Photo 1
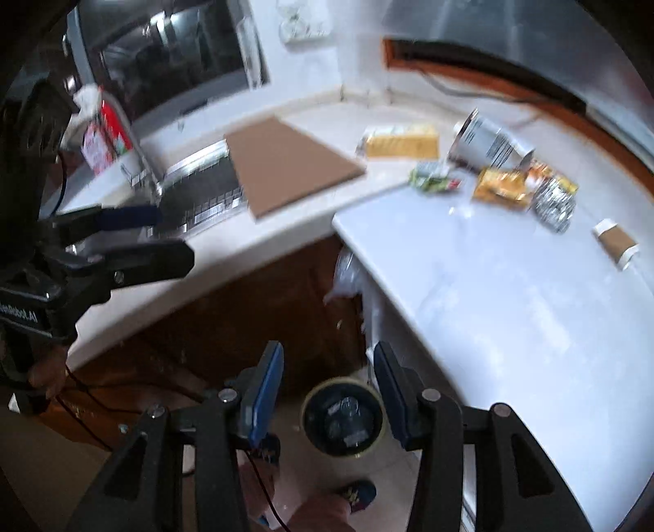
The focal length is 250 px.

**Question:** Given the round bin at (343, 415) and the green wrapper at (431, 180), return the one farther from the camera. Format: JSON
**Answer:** {"answer": "round bin"}

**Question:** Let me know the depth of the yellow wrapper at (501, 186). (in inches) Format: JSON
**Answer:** {"answer_in": 9.4}

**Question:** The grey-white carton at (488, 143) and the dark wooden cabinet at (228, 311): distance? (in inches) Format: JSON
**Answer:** {"answer_in": 17.6}

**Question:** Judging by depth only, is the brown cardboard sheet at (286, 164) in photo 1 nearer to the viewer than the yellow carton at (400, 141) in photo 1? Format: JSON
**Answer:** {"answer": false}

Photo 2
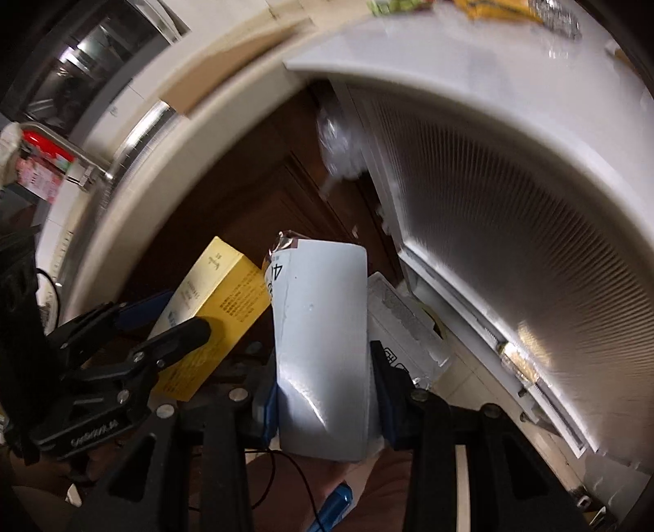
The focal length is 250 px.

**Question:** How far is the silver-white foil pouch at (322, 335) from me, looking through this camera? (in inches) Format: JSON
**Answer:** {"answer_in": 3.8}

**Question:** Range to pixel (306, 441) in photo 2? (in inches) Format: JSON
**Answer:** {"answer_in": 3.3}

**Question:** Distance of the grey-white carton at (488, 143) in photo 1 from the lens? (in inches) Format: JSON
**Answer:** {"answer_in": 9.6}

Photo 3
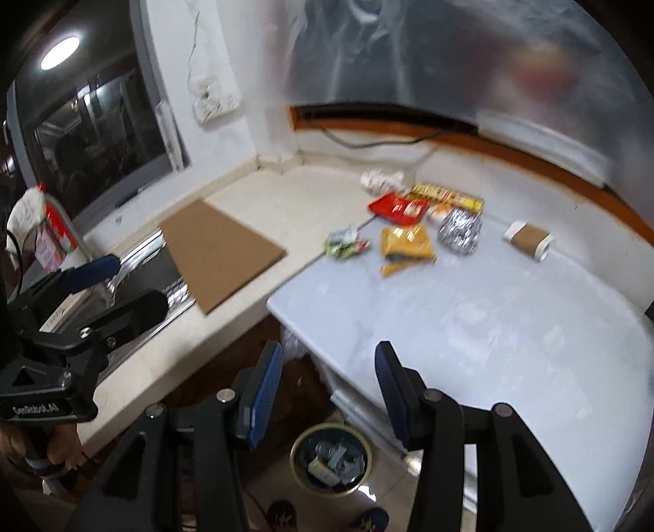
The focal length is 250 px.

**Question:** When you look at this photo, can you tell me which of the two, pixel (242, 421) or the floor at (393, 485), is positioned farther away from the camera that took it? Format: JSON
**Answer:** {"answer": "floor at (393, 485)"}

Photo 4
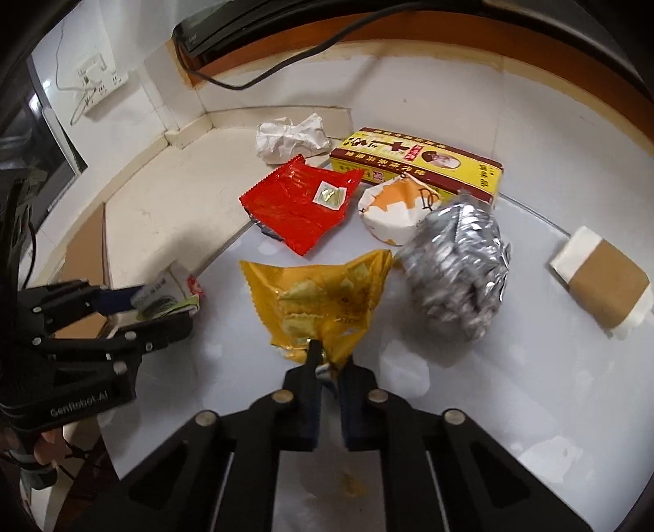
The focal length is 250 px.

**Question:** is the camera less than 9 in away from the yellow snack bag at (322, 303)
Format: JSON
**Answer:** {"answer": true}

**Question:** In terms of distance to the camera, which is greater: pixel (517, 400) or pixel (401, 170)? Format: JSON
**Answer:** {"answer": "pixel (401, 170)"}

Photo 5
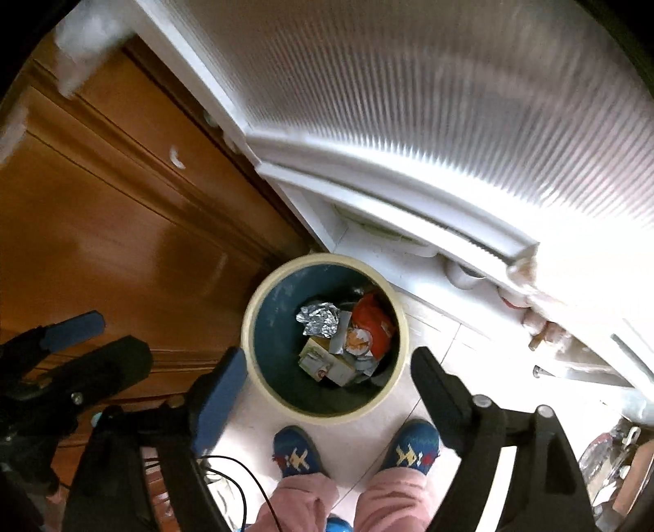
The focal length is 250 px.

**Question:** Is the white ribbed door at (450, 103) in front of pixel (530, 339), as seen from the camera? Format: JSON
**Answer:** {"answer": true}

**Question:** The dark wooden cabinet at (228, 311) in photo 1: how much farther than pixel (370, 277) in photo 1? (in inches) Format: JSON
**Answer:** {"answer_in": 5.0}

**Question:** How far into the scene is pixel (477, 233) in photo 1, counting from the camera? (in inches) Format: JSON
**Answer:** {"answer_in": 9.4}

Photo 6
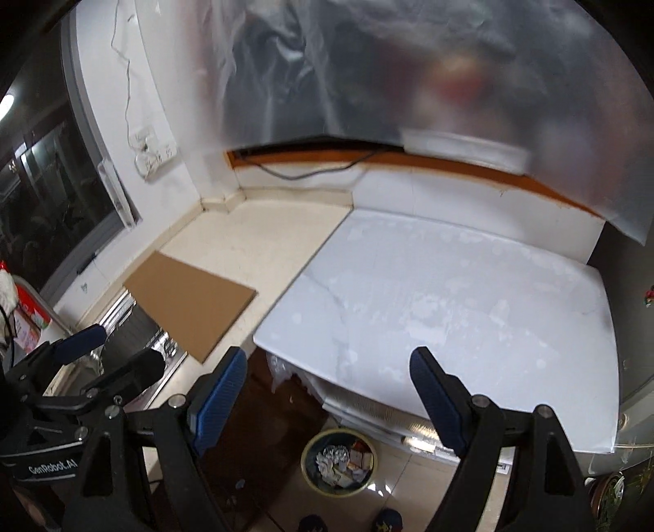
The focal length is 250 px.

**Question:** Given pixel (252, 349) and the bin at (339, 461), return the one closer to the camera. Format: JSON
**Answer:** {"answer": "pixel (252, 349)"}

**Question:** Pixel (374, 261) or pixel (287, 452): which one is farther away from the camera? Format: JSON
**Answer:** {"answer": "pixel (287, 452)"}

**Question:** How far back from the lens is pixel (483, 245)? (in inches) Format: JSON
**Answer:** {"answer_in": 16.7}

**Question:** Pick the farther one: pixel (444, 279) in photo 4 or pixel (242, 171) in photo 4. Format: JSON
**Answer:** {"answer": "pixel (242, 171) in photo 4"}

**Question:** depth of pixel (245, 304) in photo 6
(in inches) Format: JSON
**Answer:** {"answer_in": 16.6}

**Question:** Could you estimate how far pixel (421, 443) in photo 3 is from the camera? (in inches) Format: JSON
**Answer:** {"answer_in": 2.5}

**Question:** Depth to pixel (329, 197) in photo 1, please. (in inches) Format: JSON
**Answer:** {"answer_in": 12.2}

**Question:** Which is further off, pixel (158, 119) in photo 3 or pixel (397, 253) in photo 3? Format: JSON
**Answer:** {"answer": "pixel (158, 119) in photo 3"}

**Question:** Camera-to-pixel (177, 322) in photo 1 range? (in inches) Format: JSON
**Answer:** {"answer_in": 13.0}

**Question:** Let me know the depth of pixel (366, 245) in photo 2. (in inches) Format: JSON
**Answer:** {"answer_in": 19.8}

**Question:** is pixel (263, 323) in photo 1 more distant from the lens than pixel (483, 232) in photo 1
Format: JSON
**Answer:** {"answer": true}

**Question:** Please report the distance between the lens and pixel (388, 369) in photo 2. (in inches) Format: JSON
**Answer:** {"answer_in": 3.8}

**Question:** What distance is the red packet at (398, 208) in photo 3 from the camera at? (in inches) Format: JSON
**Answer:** {"answer_in": 16.9}

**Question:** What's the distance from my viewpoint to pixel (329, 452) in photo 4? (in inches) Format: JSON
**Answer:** {"answer_in": 4.1}

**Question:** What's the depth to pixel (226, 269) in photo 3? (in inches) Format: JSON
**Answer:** {"answer_in": 15.5}

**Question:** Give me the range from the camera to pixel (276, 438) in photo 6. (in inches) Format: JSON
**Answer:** {"answer_in": 23.3}

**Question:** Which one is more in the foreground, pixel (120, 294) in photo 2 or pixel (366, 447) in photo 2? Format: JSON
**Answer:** {"answer": "pixel (366, 447) in photo 2"}

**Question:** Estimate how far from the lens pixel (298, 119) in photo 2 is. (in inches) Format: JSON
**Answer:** {"answer_in": 8.7}

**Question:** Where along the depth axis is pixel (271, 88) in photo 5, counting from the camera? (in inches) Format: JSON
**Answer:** {"answer_in": 4.9}

